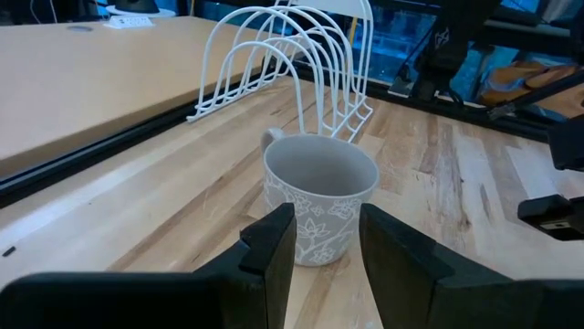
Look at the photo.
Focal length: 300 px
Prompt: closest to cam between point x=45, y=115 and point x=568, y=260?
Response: point x=568, y=260

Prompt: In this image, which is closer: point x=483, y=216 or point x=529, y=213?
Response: point x=529, y=213

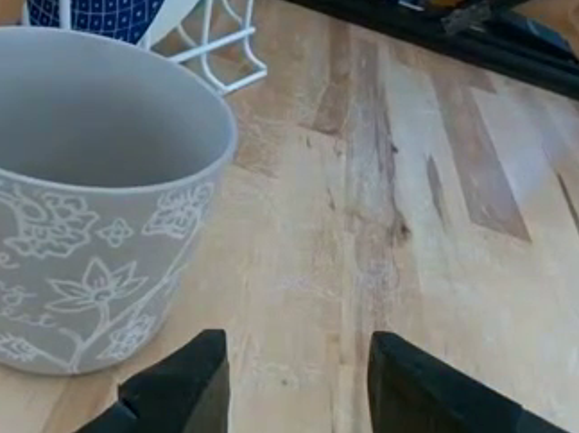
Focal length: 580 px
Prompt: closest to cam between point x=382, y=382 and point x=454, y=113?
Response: point x=382, y=382

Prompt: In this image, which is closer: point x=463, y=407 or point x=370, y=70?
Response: point x=463, y=407

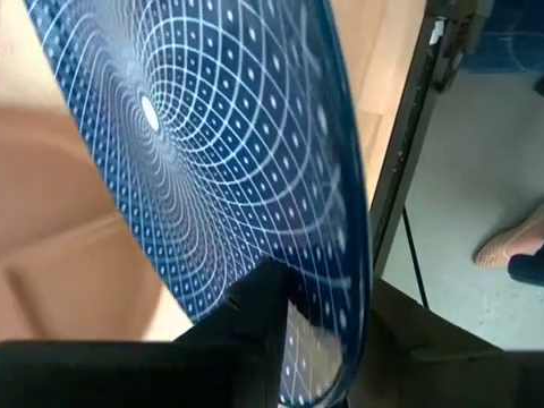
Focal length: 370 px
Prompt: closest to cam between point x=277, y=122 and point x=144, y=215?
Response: point x=277, y=122

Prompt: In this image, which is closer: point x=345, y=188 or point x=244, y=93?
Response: point x=345, y=188

